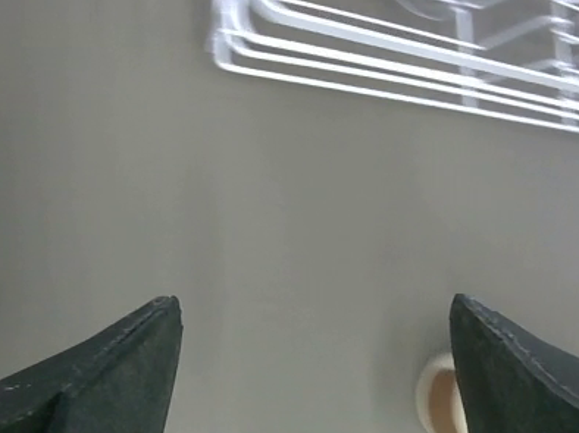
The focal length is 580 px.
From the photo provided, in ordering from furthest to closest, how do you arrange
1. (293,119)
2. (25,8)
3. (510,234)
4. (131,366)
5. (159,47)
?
(510,234) → (293,119) → (159,47) → (25,8) → (131,366)

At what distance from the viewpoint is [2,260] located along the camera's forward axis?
29.9cm

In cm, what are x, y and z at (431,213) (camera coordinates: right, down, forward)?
(10.4, -0.2, 41.8)

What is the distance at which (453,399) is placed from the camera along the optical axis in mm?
354

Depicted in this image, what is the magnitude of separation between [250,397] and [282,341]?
1.53 inches

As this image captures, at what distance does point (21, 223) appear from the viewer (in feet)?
1.003

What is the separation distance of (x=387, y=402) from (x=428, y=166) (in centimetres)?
17.2

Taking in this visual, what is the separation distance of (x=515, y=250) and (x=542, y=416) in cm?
38.9

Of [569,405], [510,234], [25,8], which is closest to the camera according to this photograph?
[569,405]

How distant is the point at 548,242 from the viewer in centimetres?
46.3

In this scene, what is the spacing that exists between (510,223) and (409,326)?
12.9 cm

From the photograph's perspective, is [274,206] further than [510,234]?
No

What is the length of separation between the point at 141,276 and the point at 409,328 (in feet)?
0.608

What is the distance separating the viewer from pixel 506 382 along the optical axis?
101 mm

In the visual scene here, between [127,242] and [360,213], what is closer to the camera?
[127,242]

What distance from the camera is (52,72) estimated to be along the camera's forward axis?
1.064ft

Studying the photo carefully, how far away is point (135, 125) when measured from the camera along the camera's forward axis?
13.34 inches

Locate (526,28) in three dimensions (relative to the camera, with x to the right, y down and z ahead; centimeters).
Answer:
(20.4, -16.1, 48.8)

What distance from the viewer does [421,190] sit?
41.7 cm

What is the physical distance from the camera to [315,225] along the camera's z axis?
377 mm

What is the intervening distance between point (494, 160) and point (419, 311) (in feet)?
0.468

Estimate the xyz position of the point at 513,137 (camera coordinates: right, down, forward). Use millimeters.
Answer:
(184, -65, 465)

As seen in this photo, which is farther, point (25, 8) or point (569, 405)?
point (25, 8)
